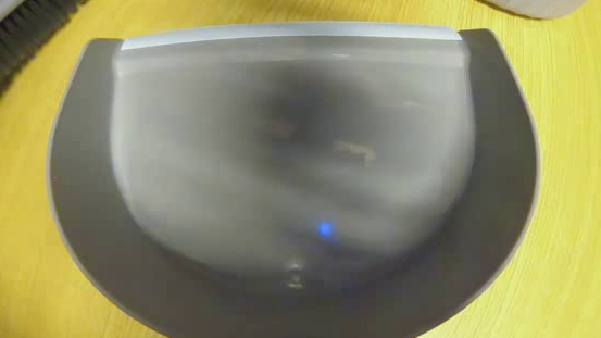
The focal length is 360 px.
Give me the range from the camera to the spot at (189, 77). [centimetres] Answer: 15.8
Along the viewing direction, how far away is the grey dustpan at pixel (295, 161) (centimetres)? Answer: 15.3
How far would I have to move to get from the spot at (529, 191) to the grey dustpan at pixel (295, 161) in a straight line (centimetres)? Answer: 9.9
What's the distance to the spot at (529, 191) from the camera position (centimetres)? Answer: 11.0
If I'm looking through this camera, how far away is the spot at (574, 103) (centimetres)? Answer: 20.2
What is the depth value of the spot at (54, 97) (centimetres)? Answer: 19.8
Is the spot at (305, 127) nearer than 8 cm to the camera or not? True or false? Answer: false
